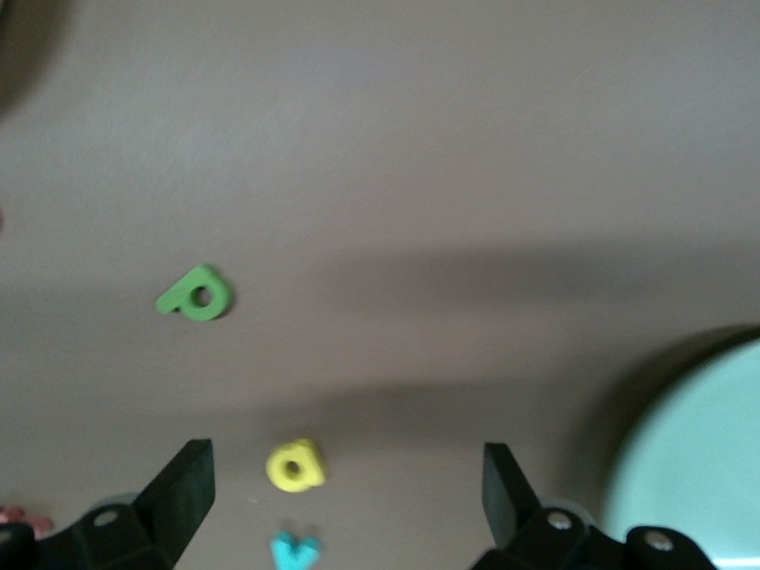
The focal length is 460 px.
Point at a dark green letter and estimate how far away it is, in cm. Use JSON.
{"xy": [194, 296], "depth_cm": 22.5}
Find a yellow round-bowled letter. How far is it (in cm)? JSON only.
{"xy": [297, 464], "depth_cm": 24.6}
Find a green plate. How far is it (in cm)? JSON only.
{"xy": [701, 463], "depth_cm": 23.4}
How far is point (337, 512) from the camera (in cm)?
25.1
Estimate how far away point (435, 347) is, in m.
0.232
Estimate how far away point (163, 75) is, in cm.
20.9
